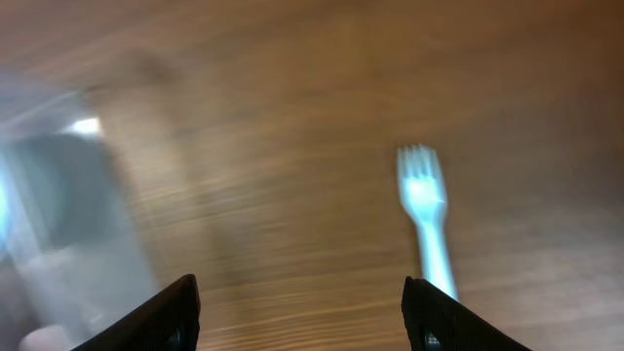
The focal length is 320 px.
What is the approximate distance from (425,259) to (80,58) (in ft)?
1.11

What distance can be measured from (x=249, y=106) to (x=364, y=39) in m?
0.10

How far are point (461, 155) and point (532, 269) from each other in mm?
99

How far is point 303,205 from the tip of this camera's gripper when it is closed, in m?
0.16

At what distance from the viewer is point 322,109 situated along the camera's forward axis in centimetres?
24.5

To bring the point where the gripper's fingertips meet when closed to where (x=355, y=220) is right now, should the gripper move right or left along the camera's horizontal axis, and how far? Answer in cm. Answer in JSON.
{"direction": "right", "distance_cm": 3.7}

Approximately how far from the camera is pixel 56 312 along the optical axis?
1.000 ft

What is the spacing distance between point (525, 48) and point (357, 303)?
0.740ft

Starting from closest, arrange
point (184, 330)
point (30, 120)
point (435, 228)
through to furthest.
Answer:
point (184, 330) → point (435, 228) → point (30, 120)

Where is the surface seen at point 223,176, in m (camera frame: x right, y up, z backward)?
(-0.071, -0.002, -0.264)

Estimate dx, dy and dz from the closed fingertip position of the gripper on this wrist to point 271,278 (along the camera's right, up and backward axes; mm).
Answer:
(-31, -52, -170)

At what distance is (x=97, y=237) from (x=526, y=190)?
0.36m

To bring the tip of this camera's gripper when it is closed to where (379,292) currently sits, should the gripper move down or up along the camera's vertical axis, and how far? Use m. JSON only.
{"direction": "down", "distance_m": 0.059}

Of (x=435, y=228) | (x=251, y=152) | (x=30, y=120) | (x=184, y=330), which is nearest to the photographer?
(x=184, y=330)

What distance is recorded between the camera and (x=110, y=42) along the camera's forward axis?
0.27 metres

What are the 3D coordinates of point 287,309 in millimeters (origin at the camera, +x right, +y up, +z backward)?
(-19, -114, -265)

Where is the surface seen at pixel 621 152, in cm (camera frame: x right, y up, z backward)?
(21.4, 1.5, -21.5)

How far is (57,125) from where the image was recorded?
0.935 feet

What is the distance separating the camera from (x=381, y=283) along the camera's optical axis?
250mm

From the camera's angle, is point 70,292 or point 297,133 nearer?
point 297,133

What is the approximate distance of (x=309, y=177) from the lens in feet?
0.83

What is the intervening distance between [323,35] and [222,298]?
0.23 metres

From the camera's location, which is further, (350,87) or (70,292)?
(70,292)

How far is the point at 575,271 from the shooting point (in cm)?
22.6

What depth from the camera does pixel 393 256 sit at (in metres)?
0.25

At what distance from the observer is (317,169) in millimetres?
250
